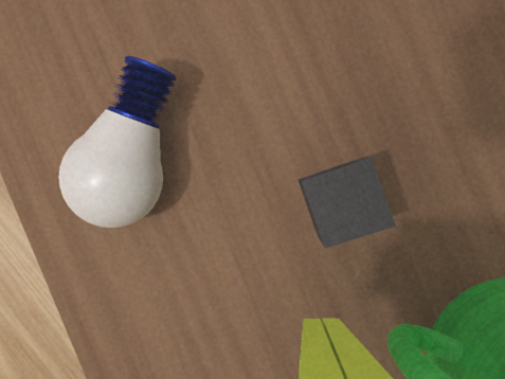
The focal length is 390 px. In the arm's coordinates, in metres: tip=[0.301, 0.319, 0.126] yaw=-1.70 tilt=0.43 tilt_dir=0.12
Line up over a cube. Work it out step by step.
Cube: pixel (346, 202)
Spot straight below the gripper: (296, 243)
Error right in the image ≈ 0.019 m
Error up in the image ≈ 0.024 m
Image right, in the arm's axes = (cos(yaw), sin(yaw)) = (cos(-1.70), sin(-1.70)) = (-0.129, -0.992)
Image up, in the arm's axes = (-sin(yaw), cos(yaw)) = (0.992, -0.129)
Move = error right · image right + error up · image up = 0.019 · (-0.129, -0.992) + 0.024 · (0.992, -0.129) = (0.021, -0.022) m
Target = tip + move = (0.301, 0.319) + (0.021, -0.022) = (0.322, 0.297) m
Length of the move = √(0.021² + (-0.022)²) = 0.030 m
Already lined up (within 0.02 m)? 0.030 ≥ 0.02, so no
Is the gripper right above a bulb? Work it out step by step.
Bulb: pixel (120, 152)
Spot straight below the gripper: (296, 243)
Error right in the image ≈ -0.077 m
Error up in the image ≈ 0.046 m
Image right, in the arm's axes = (cos(yaw), sin(yaw)) = (cos(-1.70), sin(-1.70)) = (-0.129, -0.992)
Image up, in the arm's axes = (-sin(yaw), cos(yaw)) = (0.992, -0.129)
Move = error right · image right + error up · image up = -0.077 · (-0.129, -0.992) + 0.046 · (0.992, -0.129) = (0.056, 0.070) m
Target = tip + move = (0.301, 0.319) + (0.056, 0.070) = (0.357, 0.389) m
Length of the move = √(0.056² + 0.070²) = 0.090 m
Lined up (within 0.02 m)? 0.090 ≥ 0.02, so no
